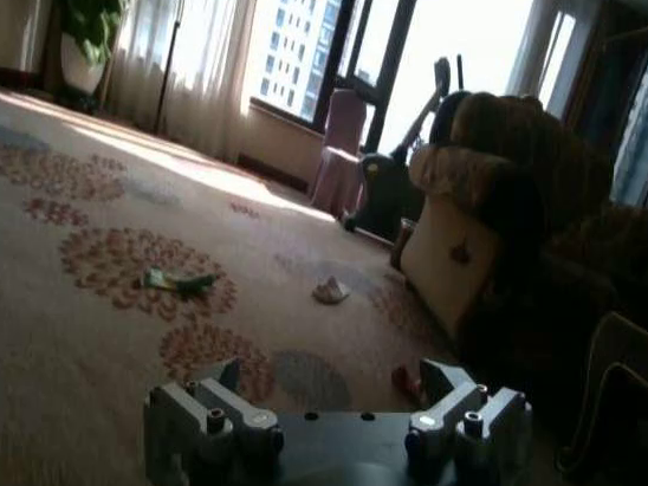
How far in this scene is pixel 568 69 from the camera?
396.4cm

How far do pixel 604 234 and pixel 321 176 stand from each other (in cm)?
219.7

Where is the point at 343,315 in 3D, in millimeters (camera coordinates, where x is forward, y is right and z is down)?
(1585, 78, 221)

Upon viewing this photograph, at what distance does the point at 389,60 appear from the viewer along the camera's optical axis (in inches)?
155.80

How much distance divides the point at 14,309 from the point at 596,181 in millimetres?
2541

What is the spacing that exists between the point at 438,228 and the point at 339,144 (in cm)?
196.9

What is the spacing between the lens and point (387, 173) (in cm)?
319.6

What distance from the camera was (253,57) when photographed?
12.133 feet

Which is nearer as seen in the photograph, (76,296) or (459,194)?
(76,296)

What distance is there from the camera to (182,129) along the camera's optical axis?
144.51 inches

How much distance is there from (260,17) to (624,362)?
350.1cm

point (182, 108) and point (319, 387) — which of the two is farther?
point (182, 108)

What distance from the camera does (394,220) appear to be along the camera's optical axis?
10.666 feet

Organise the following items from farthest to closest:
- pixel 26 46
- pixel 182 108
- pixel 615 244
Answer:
pixel 182 108, pixel 26 46, pixel 615 244

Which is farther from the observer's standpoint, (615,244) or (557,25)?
(557,25)

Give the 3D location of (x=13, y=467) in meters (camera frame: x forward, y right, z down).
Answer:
(0.559, -0.467, 0.254)

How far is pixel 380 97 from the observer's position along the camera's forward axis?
13.205 feet

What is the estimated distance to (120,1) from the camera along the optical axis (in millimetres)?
2924

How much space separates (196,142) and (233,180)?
34.38 inches

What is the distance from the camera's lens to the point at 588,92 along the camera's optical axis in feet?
12.57

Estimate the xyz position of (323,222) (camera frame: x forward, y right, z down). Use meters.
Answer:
(3.039, -0.010, -0.121)

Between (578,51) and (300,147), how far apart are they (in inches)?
113.27

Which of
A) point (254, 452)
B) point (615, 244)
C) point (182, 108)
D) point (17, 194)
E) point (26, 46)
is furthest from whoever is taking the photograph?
point (182, 108)
